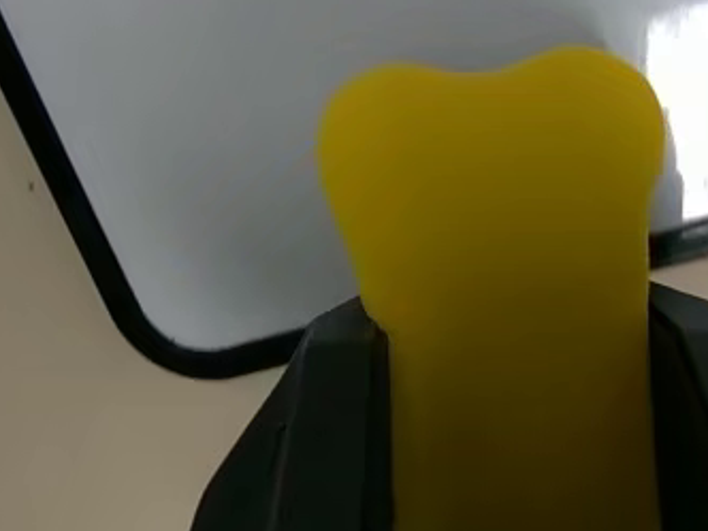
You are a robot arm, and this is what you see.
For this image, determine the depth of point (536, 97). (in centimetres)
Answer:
The z-distance from the camera to point (536, 97) is 8.1cm.
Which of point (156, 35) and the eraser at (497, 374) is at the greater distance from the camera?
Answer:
Of point (156, 35) and the eraser at (497, 374), the one sitting further away is point (156, 35).
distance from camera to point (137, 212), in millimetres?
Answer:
In camera coordinates, point (137, 212) has a depth of 109mm.
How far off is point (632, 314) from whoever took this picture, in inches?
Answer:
The range from the camera to point (632, 314) is 3.2in.
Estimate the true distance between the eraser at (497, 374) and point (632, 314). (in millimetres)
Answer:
The vector from the eraser at (497, 374) to point (632, 314) has a length of 14mm.
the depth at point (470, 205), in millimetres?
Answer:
Point (470, 205) appears at a camera distance of 81mm.
